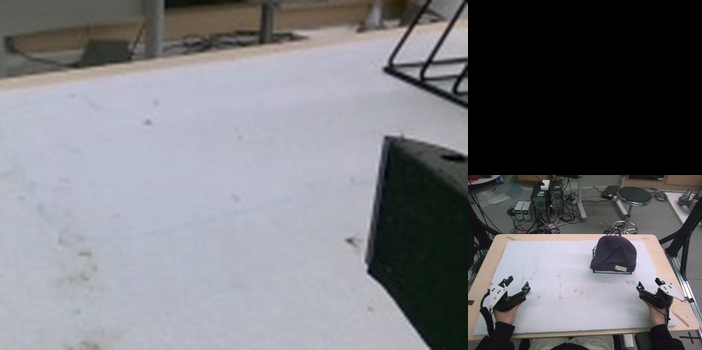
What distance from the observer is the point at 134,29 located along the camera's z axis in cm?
269.0

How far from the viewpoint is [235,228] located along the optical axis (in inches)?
10.97

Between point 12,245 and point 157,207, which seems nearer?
point 12,245

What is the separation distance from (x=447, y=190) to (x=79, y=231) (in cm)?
19.8

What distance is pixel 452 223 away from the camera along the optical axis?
0.093 meters

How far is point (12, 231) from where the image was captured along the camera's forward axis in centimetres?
25.9

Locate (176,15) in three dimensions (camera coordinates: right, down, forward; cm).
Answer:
(-27.2, -75.3, 281.8)

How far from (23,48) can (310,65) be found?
235.8 centimetres

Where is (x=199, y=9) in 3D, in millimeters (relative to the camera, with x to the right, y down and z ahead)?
(-170, -785, 2858)

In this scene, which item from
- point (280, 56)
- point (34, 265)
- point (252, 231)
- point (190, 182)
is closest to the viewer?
point (34, 265)

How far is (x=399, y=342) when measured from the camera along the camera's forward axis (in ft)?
0.743

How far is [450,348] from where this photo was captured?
0.094 m

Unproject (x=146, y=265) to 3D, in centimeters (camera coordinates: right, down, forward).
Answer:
(-3.7, 3.7, 24.9)

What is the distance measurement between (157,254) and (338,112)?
197mm

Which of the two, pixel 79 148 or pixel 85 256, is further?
pixel 79 148

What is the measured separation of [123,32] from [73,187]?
2.521 metres

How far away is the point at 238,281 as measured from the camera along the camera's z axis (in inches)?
9.67

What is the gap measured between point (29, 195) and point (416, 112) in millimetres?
257

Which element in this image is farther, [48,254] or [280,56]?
[280,56]

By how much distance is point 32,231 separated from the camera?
26.1 cm

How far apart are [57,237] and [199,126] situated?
143 millimetres

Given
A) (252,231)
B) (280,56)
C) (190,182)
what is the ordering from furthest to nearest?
(280,56)
(190,182)
(252,231)

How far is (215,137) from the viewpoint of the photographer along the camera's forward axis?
36.5 cm
